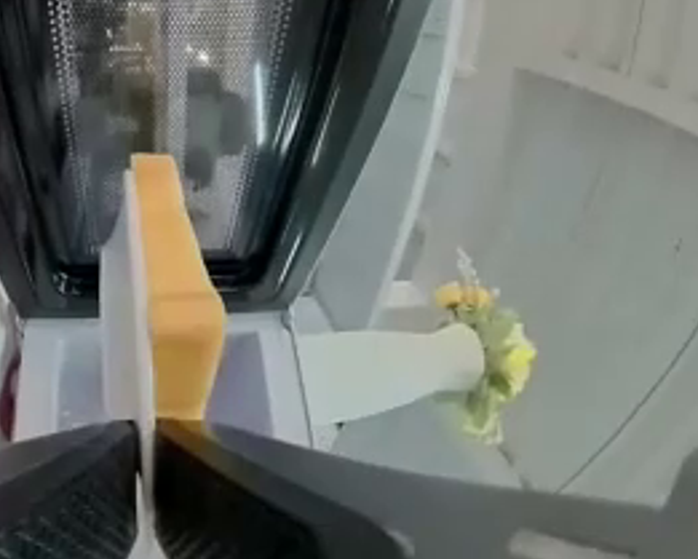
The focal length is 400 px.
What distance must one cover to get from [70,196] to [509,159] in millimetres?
2425

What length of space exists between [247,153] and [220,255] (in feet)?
0.309

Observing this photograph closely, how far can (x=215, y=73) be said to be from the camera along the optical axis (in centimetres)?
17.0

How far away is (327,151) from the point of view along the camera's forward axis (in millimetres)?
229

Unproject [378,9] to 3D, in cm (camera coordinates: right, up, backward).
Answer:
(2.2, 11.7, -16.7)

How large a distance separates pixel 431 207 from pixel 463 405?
2.071m

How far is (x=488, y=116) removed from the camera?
213.9cm

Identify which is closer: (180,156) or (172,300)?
(172,300)

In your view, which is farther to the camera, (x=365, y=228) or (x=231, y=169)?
(x=365, y=228)

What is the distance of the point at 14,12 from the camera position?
0.097 metres

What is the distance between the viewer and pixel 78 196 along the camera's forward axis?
0.637ft

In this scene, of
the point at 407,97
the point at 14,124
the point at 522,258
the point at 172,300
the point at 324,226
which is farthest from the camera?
the point at 522,258

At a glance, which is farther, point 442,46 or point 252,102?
point 442,46

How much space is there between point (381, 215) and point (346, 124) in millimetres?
1466

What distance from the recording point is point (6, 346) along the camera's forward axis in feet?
0.814

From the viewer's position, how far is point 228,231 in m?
0.266

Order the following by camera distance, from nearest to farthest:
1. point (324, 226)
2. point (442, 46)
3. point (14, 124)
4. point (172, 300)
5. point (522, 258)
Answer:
point (172, 300), point (14, 124), point (324, 226), point (442, 46), point (522, 258)

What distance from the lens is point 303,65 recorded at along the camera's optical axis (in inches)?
7.17

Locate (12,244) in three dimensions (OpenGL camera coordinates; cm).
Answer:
(-20.1, 1.7, -18.6)

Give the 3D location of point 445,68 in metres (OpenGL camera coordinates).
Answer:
(0.348, 0.648, -1.278)

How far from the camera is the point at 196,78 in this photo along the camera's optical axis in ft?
0.552

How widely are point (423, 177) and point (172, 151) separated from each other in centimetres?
137.2

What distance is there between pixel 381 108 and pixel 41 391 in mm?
307
